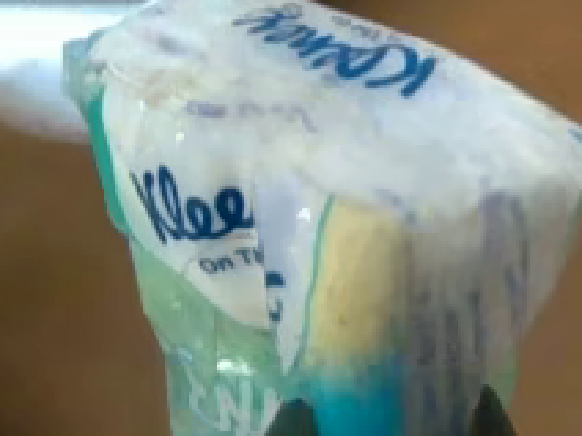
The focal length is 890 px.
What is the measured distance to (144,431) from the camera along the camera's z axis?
28.6 cm

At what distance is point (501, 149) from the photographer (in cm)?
8.9

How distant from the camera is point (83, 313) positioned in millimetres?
299

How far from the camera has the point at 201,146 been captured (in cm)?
9.3

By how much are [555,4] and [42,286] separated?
0.19 metres

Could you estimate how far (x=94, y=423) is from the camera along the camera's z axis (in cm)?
29.3

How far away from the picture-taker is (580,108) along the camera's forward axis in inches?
9.54

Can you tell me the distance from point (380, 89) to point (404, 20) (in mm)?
176

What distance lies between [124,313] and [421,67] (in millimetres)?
209

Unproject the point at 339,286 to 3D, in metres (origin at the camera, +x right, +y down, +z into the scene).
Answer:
(0.004, 0.006, 0.077)

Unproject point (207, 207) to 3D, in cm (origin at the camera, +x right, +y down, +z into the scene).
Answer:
(-0.9, -0.1, 9.7)

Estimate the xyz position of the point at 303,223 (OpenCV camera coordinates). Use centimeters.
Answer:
(0.1, 0.0, 8.1)

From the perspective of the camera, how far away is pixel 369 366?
0.252ft

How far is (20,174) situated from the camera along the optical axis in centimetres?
31.4

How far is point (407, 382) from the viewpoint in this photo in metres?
0.08
